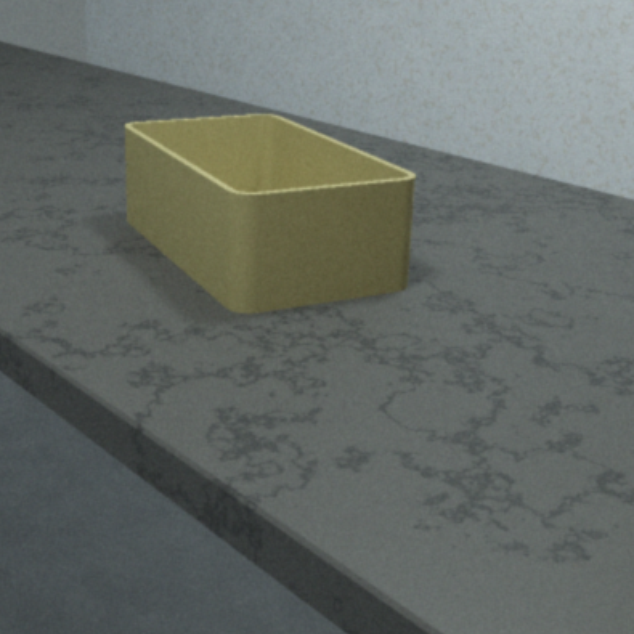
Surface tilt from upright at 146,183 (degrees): 0°
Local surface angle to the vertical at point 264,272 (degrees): 0°
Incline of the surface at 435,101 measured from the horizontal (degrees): 90°
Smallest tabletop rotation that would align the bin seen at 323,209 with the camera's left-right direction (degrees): 62°
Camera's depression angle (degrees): 22°
